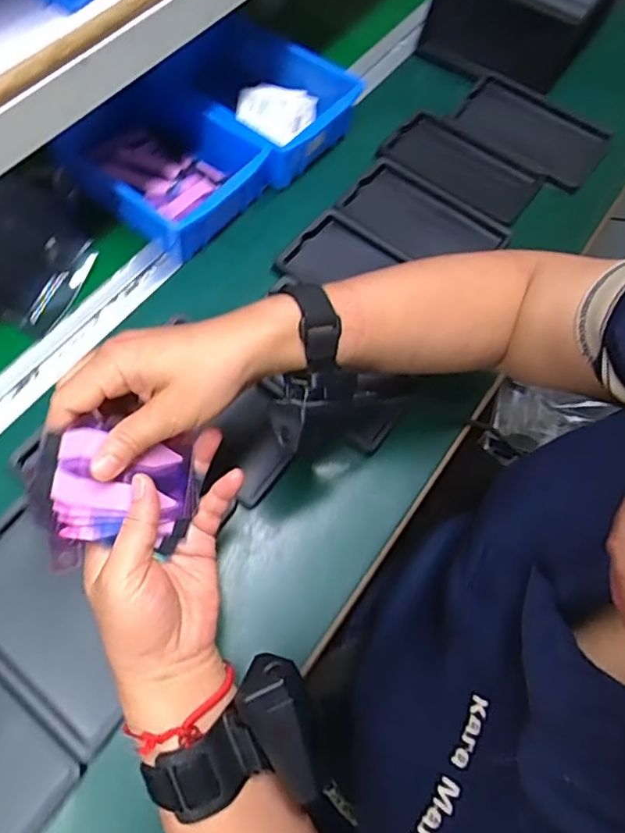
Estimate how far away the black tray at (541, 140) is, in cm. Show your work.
Edge pixels: (467, 96), (596, 167)
Actual size ≈ 16.7 cm
Size in the image = √((596 - 467)² + (167 - 96)²) = 147 px
Focal length ≈ 580 px
Depth = focal length · actual size / size in the image = 580 · 16.7 / 147 = 65.9 cm
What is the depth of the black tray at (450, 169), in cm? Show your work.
Edge pixels: (397, 130), (528, 205)
Actual size ≈ 16.4 cm
Size in the image = √((528 - 397)² + (205 - 130)²) = 151 px
Depth = focal length · actual size / size in the image = 580 · 16.4 / 151 = 63.0 cm
